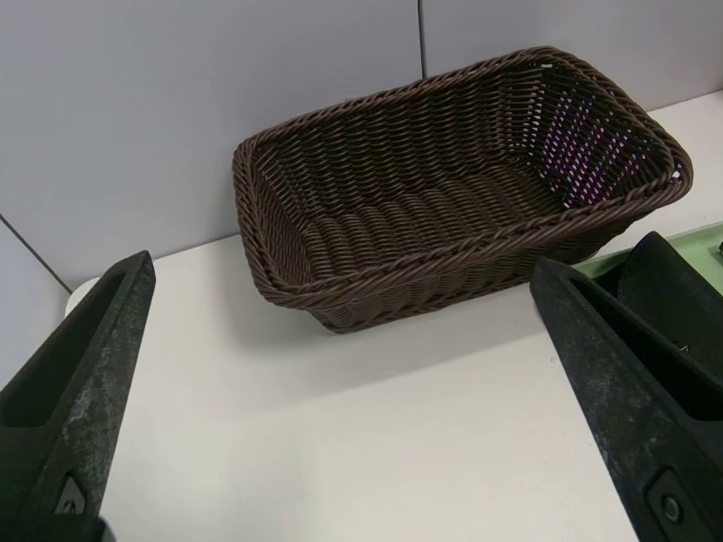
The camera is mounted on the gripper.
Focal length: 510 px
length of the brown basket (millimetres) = 296
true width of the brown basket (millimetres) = 188
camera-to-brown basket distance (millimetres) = 488
